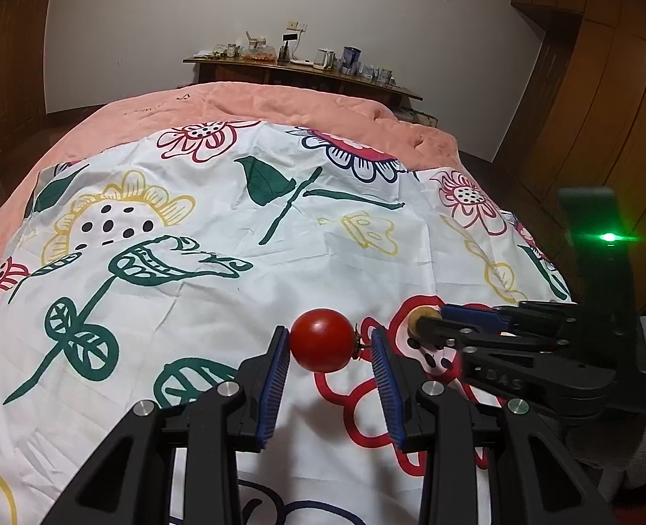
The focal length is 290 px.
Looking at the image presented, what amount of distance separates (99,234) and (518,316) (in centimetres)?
47.3

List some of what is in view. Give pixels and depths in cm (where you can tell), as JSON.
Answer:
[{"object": "cluttered wooden table", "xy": [303, 71], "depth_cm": 185.4}, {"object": "fruit", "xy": [413, 320], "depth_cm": 21.7}, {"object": "floral sheet", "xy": [182, 246]}, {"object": "red tomato", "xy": [323, 341], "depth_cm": 11.6}, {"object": "pink blanket", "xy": [247, 101], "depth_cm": 85.7}]

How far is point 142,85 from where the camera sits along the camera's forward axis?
205.6 centimetres

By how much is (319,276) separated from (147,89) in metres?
3.12

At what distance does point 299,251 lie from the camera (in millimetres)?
248

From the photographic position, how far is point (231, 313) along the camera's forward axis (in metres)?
0.17

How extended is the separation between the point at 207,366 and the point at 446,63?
317.9 centimetres

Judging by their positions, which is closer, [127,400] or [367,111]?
[127,400]

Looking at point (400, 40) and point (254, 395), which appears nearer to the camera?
point (254, 395)

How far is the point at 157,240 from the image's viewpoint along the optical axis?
222mm

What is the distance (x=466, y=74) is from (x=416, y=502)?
3.32 m

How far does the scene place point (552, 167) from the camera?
1574 millimetres

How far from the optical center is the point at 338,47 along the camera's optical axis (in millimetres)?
2097

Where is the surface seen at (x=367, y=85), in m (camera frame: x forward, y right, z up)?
(1.999, 0.357, 1.437)

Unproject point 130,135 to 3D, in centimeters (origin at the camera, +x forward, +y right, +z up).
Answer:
(62.9, -55.5, 36.2)

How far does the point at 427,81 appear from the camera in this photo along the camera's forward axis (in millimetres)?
2341

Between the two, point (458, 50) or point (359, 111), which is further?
point (458, 50)

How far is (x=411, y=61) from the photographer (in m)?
2.19
